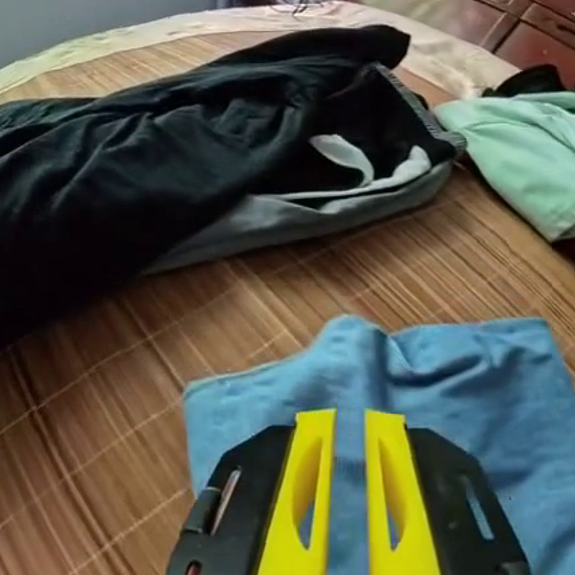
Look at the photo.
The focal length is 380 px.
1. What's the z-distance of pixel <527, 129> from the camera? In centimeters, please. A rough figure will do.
About 60cm
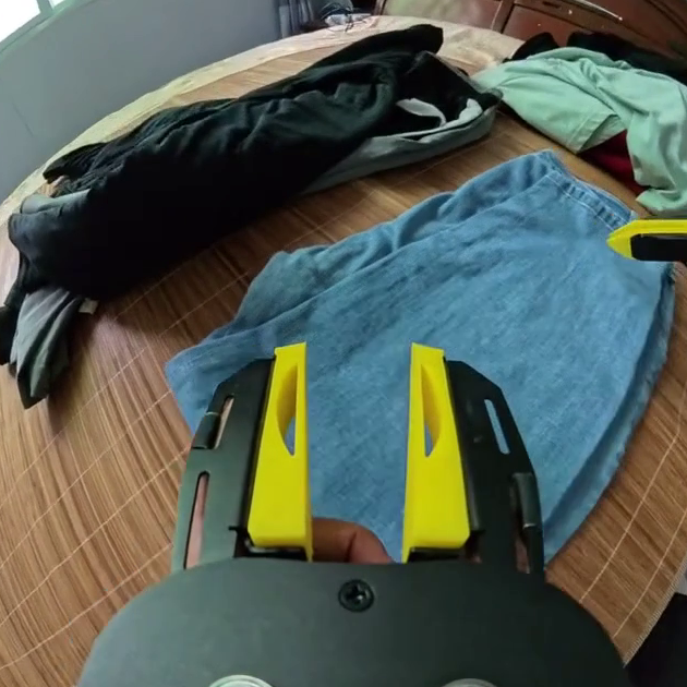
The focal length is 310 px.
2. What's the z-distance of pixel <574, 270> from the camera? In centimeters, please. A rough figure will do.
About 31cm
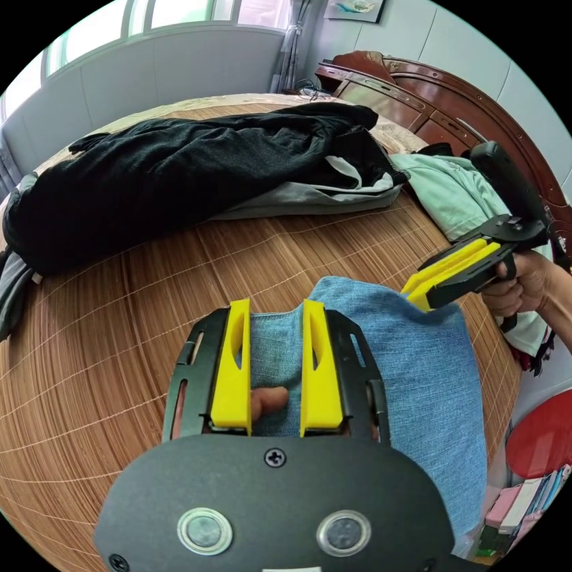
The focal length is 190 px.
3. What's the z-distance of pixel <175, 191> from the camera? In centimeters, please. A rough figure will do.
About 22cm
